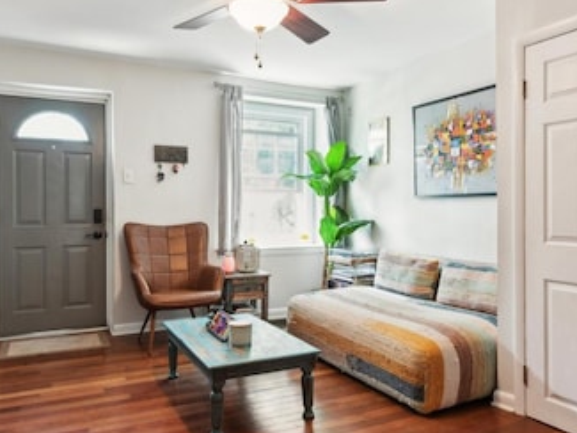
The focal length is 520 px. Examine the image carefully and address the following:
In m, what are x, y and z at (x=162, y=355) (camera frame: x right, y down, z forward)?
(-0.95, 1.07, 4.08)

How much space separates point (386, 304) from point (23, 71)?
3451 mm

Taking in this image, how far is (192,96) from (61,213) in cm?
158

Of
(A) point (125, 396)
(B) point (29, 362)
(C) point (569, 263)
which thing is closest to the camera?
(C) point (569, 263)

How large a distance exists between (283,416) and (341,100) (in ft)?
12.2

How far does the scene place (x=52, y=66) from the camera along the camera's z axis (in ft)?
14.5

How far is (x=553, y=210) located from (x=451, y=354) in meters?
0.96

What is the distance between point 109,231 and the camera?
479 cm

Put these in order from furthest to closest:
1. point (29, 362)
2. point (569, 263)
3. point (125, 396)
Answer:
point (29, 362)
point (125, 396)
point (569, 263)

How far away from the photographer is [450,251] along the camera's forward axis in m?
4.19

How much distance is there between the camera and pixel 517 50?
8.99ft

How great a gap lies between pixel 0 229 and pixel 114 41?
185cm

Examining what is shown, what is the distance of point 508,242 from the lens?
2841mm

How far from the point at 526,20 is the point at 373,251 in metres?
2.87

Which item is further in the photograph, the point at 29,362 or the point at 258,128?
the point at 258,128

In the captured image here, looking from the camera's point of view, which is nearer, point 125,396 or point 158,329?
point 125,396

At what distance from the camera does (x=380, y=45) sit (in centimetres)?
411

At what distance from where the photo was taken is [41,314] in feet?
15.3

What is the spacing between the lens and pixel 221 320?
10.5 ft

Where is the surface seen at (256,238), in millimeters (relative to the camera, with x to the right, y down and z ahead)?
(-318, 229, 5490)

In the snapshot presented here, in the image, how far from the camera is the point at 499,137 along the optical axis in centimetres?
289

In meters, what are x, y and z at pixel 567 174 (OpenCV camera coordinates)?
(1.41, -0.21, 2.51)

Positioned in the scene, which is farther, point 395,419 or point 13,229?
point 13,229
